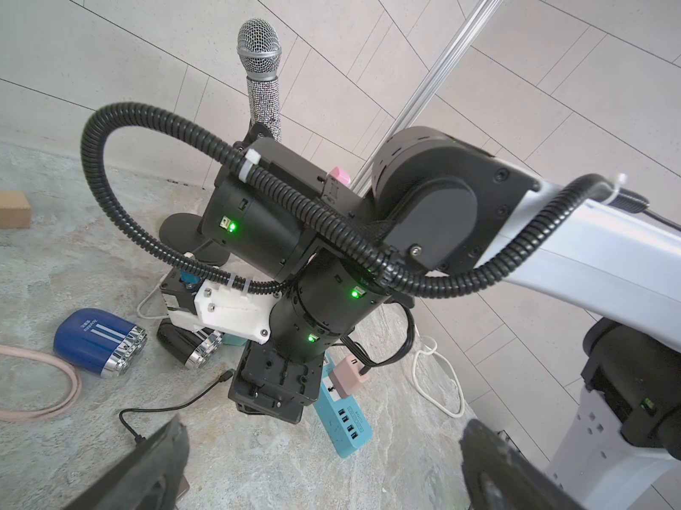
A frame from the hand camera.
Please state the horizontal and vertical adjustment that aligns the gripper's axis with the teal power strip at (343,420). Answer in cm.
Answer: 2.7 cm to the right, 27.6 cm down
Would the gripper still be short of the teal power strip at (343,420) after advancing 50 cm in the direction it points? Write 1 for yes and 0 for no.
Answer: 0
